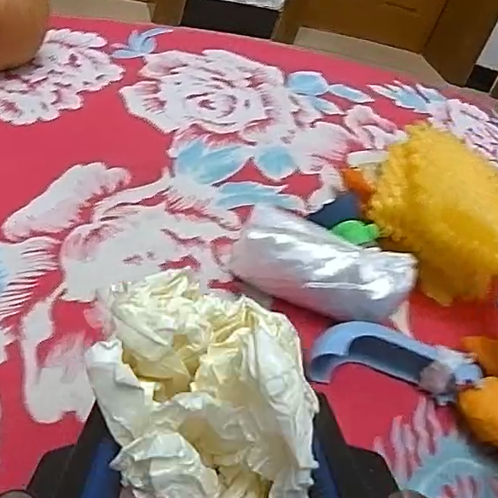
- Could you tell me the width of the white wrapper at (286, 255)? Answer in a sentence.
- The real width of the white wrapper at (286, 255) is roughly 1.2 inches.
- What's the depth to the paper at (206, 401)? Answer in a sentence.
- The depth at the paper at (206, 401) is 3.7 inches.
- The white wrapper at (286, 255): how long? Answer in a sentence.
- The actual length of the white wrapper at (286, 255) is close to 2.7 inches.
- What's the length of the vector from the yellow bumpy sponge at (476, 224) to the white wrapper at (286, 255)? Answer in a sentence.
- As the crow flies, the yellow bumpy sponge at (476, 224) to the white wrapper at (286, 255) is 3.7 inches.
